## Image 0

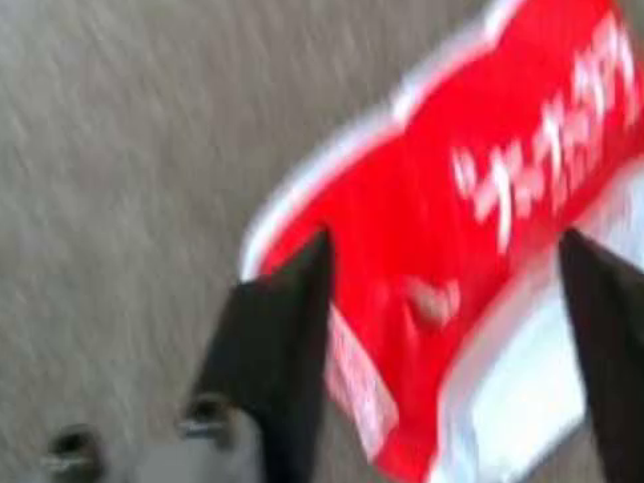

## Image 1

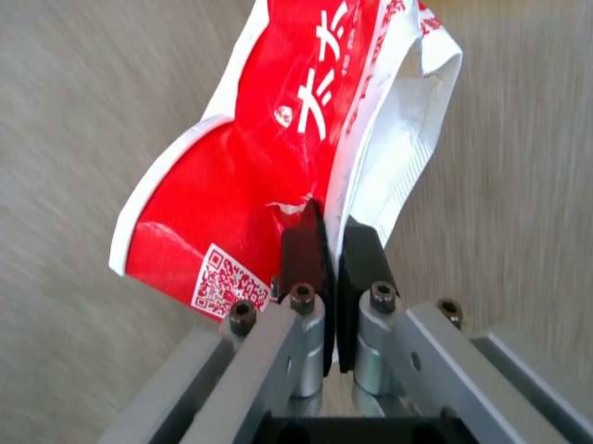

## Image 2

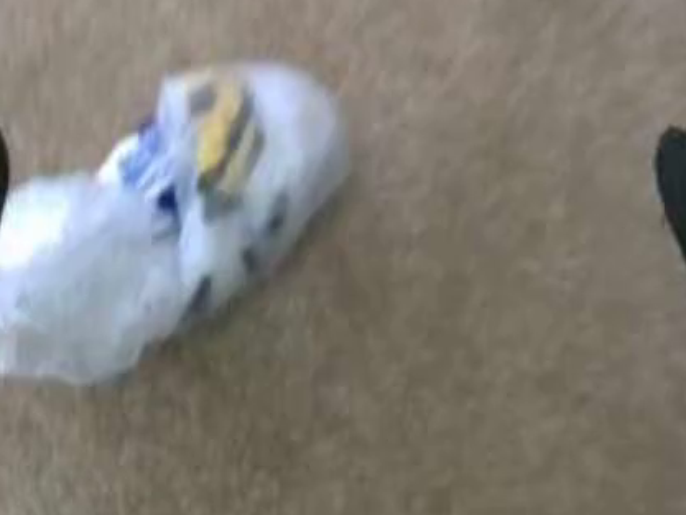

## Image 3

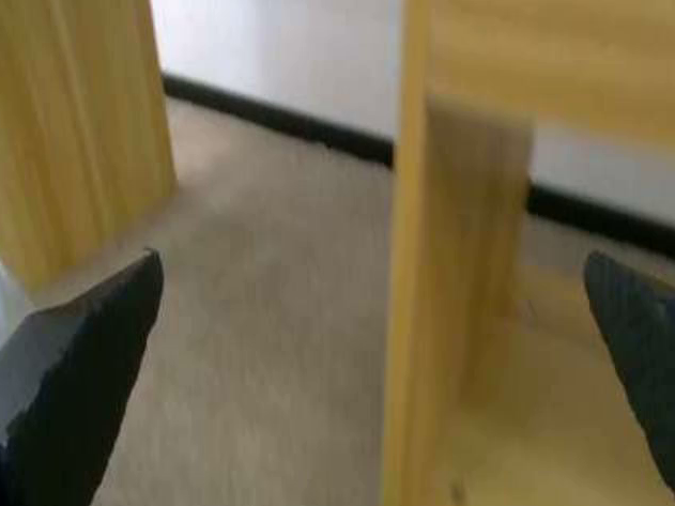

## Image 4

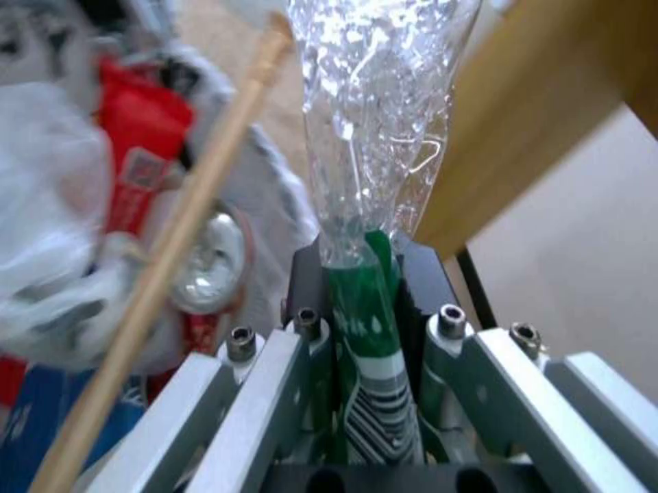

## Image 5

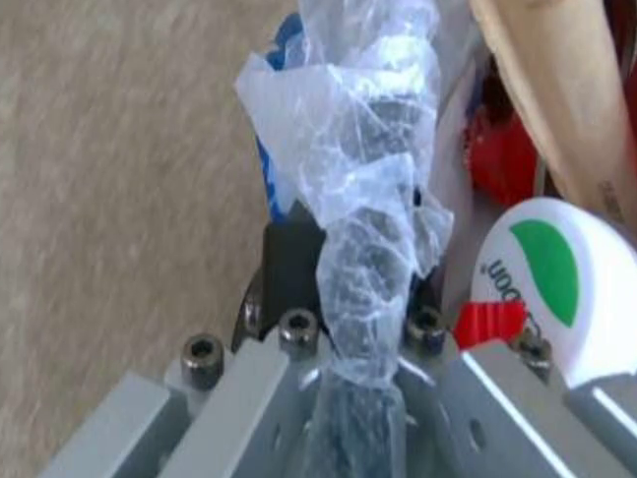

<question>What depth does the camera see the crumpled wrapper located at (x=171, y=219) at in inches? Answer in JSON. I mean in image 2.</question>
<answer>{"answer_in": 11.3}</answer>
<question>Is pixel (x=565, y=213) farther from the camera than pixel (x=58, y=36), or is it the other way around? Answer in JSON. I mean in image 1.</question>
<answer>{"answer": "pixel (x=58, y=36)"}</answer>
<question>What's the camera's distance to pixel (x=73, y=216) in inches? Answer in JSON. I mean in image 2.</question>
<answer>{"answer_in": 11.2}</answer>
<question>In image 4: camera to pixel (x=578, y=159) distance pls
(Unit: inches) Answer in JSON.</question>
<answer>{"answer_in": 37.6}</answer>
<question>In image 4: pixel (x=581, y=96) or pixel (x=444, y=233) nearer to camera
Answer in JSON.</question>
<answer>{"answer": "pixel (x=581, y=96)"}</answer>
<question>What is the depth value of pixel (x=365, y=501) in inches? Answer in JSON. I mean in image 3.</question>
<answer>{"answer_in": 22.7}</answer>
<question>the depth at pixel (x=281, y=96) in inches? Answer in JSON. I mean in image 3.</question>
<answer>{"answer_in": 45.6}</answer>
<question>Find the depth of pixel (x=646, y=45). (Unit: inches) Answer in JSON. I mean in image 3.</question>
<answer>{"answer_in": 8.2}</answer>
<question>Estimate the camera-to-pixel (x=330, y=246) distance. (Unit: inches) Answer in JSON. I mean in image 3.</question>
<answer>{"answer_in": 35.6}</answer>
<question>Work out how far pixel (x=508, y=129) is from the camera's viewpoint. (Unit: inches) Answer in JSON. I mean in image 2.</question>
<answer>{"answer_in": 12.8}</answer>
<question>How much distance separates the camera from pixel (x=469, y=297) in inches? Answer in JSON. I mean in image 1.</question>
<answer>{"answer_in": 8.1}</answer>
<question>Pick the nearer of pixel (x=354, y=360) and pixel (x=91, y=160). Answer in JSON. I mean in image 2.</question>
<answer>{"answer": "pixel (x=354, y=360)"}</answer>
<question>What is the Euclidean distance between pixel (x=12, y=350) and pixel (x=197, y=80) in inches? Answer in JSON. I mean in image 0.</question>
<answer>{"answer_in": 4.6}</answer>
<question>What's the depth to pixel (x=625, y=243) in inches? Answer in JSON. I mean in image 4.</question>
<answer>{"answer_in": 33.2}</answer>
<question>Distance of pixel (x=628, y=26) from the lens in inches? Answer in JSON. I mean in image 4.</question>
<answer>{"answer_in": 21.7}</answer>
